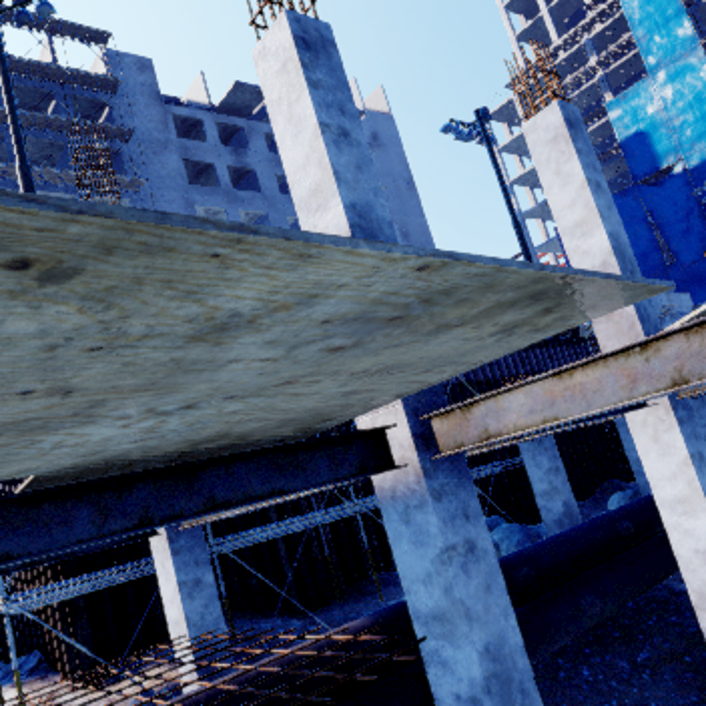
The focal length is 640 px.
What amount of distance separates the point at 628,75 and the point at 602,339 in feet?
221

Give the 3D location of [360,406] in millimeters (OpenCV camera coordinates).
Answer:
(16, 322, 3802)

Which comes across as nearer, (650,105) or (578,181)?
(578,181)

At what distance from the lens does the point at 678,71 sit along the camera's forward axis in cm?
5947

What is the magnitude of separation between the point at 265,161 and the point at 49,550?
2156 inches

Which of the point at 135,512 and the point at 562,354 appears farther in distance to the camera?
the point at 562,354

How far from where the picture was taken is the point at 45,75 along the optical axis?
42.6 m

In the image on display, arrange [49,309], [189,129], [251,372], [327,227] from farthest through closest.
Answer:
[189,129], [327,227], [251,372], [49,309]

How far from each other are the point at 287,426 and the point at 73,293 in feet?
8.99

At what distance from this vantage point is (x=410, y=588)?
5.64 metres

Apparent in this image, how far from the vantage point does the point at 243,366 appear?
6.60 feet

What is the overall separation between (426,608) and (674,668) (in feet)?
23.1

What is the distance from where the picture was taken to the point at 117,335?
1.39 meters

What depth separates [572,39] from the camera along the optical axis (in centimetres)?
6686

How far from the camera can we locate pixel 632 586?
1076cm

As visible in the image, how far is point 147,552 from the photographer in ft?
42.7

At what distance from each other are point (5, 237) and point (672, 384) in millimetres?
4344

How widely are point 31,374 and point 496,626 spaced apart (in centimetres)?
496

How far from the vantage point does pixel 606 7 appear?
63451 mm

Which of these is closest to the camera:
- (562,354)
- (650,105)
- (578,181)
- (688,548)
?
(688,548)

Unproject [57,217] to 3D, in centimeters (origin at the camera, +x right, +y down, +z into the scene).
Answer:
(-41, -19, 86)

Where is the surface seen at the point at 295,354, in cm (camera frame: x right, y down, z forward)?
(-20, 1, 206)

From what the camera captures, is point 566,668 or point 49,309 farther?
point 566,668
